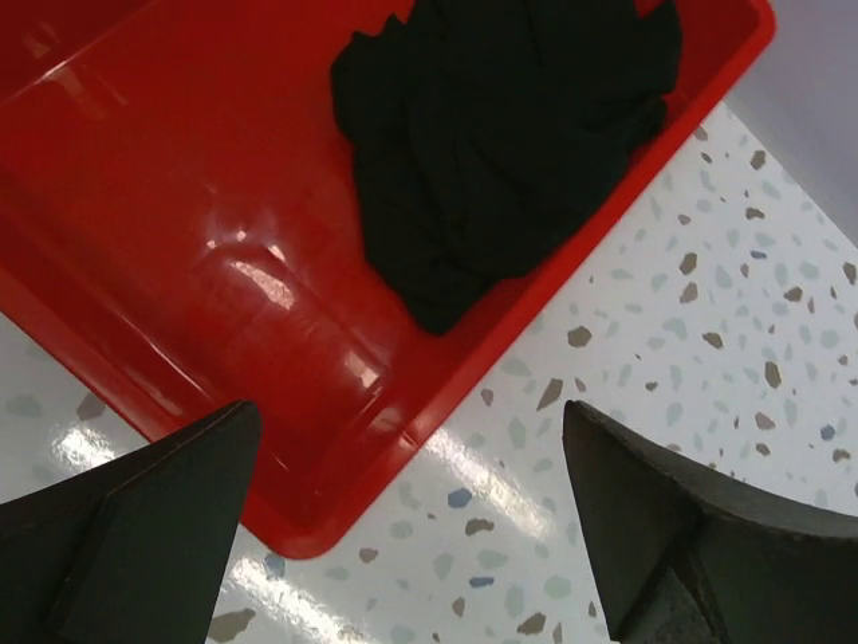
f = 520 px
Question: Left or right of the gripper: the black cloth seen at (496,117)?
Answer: Right

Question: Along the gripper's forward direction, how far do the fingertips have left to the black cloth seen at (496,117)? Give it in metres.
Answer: 0.192 m

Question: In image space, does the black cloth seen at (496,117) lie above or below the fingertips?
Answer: Above

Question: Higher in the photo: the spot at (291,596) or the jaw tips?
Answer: The jaw tips

